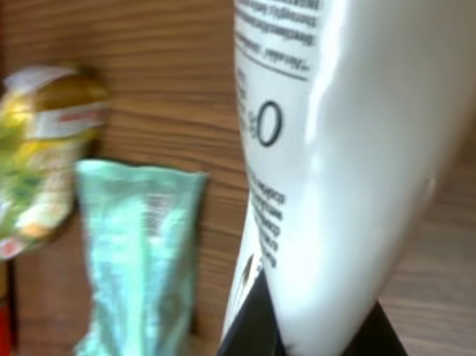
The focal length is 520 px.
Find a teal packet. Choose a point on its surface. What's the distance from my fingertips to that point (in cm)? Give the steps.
Where the fingertips would meet: at (310, 296), depth ≈ 9.5 cm
Teal packet: at (141, 198), depth ≈ 29.2 cm
Forward = object depth − fingertip depth = 29.2 − 9.5 = 19.7 cm
Right of the fingertips ≈ -9.6 cm
Down from the fingertips ≈ 1.7 cm
Straight-line distance = √(forward² + right² + down²) = √(19.7² + (-9.6)² + 1.7²) = 22.0 cm
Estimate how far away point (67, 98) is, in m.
0.30
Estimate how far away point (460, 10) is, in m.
0.06
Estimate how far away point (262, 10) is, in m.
0.07
